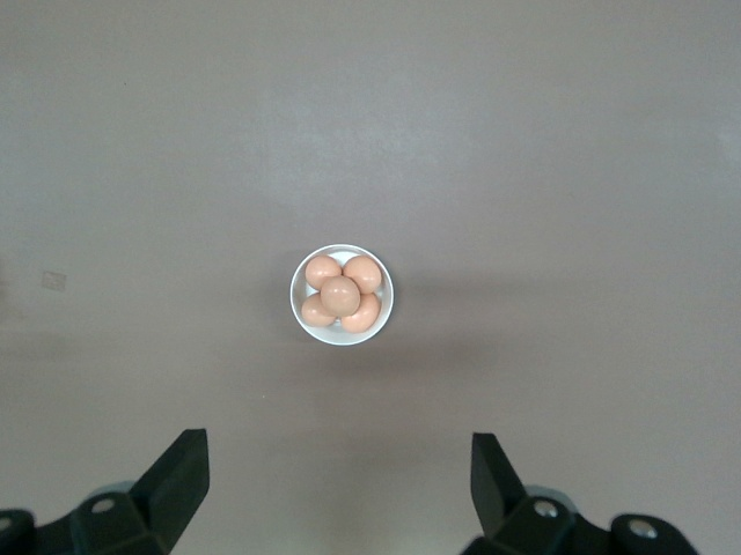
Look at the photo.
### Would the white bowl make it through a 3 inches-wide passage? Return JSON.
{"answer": false}

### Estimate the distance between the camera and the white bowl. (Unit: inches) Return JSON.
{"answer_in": 21.0}

